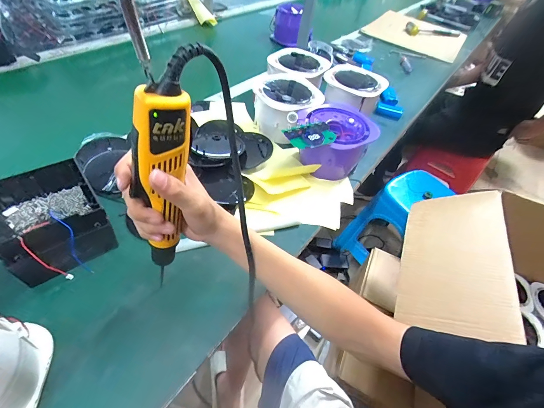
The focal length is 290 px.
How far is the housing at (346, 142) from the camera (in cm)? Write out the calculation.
Edges: (298, 123), (375, 123)
Real size ≈ 15.6 cm
Size in pixels = 375 − 298 = 77 px
Depth = focal length × real size ÷ size in pixels = 290 × 15.6 ÷ 77 = 58.8 cm
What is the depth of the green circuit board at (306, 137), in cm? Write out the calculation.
Edges: (289, 143), (335, 134)
Real size ≈ 8.2 cm
Size in pixels = √((335 − 289)² + (143 − 134)²) = 47 px
Depth = focal length × real size ÷ size in pixels = 290 × 8.2 ÷ 47 = 50.6 cm
